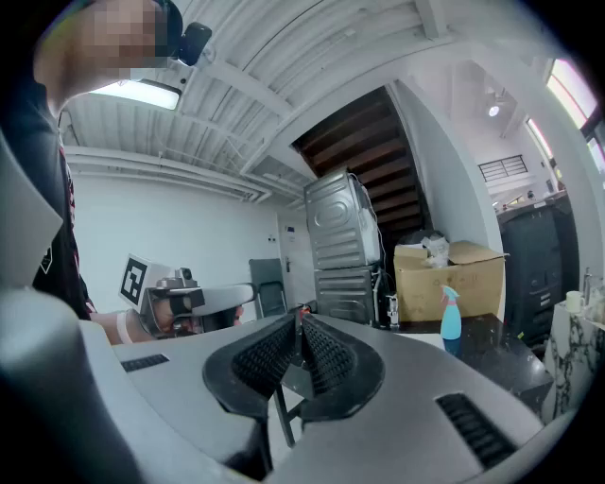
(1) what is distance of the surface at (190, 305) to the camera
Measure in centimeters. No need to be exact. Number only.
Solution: 13
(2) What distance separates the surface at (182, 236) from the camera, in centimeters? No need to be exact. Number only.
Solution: 169
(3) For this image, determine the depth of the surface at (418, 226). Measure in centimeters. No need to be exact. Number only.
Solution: 218
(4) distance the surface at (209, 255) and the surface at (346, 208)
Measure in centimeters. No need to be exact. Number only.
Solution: 198
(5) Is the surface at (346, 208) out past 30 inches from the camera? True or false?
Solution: True.
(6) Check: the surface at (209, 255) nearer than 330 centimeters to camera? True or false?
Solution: True.
